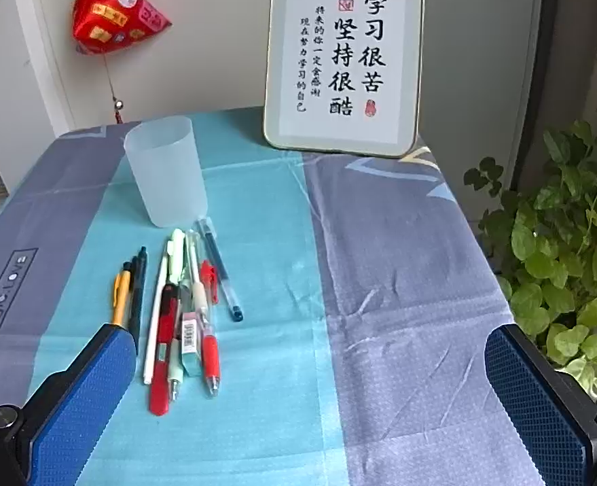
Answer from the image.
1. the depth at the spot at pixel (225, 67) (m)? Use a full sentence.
Relative to the camera, the spot at pixel (225, 67) sits at a depth of 0.783 m.
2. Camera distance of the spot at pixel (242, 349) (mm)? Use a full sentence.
Measured from the camera, the spot at pixel (242, 349) is 310 mm away.
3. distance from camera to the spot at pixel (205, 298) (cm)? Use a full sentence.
The range from the camera to the spot at pixel (205, 298) is 33.5 cm.
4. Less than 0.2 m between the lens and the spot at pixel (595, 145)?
No
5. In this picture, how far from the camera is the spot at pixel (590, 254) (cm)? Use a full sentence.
The camera is separated from the spot at pixel (590, 254) by 51.5 cm.
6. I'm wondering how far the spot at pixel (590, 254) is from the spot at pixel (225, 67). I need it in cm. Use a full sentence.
The distance separating the spot at pixel (225, 67) and the spot at pixel (590, 254) is roughly 74.5 cm.
